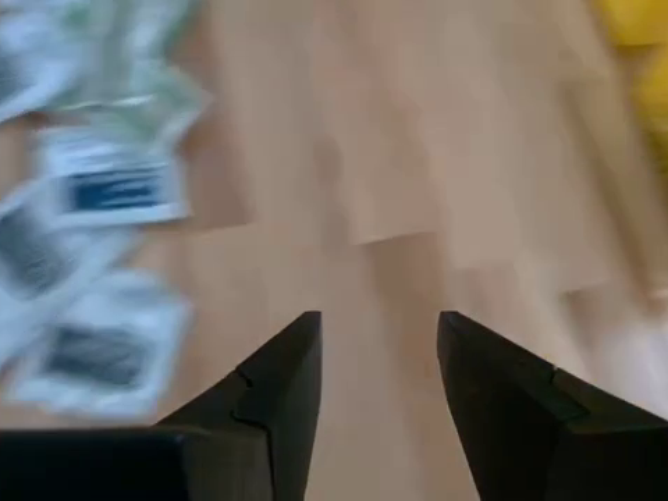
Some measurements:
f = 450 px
With respect to the dark blue label at (110, 189), does a leftward slide of the gripper in the camera image move it toward it or away from it?
Options: away from it | toward it
toward it
In a sideways sweep starting at the far right edge of the camera view, does the gripper line up with the dark blue label at (110, 189) after or before its current spot?
Options: after | before
after
